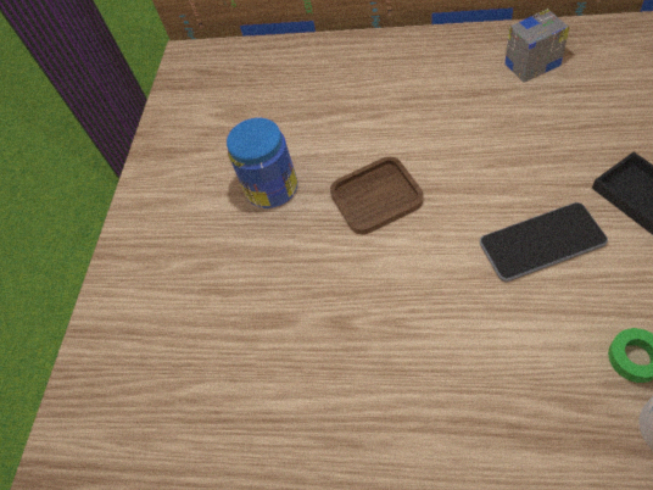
[request] Tell me how far into the scene the box near <536, 45> sits, measured from the camera. (Unit: centimetres)
[reply] 89 cm.
[request] Roughly how far is the jar near <262, 162> from the box near <536, 45> in the actual scene (centimetres)?
[reply] 46 cm.
[request] Need depth of the tray near <652, 199> from the camera. (Unit: centimetres)
[reply] 80 cm.
